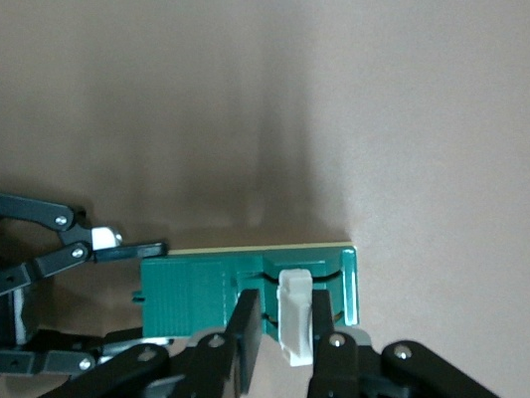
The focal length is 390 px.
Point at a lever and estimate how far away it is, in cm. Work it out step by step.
Position in the image: (295, 320)
Edge pixels: (294, 269), (294, 366)
Span in pixels = 366 - 269 = 97 px
Actual span ≈ 3.5 cm
Distance = focal length × actual span / span in pixels = 390 × 3.5 / 97 = 14.1 cm
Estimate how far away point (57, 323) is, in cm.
23.5
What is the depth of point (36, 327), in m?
0.208
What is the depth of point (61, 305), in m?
0.235
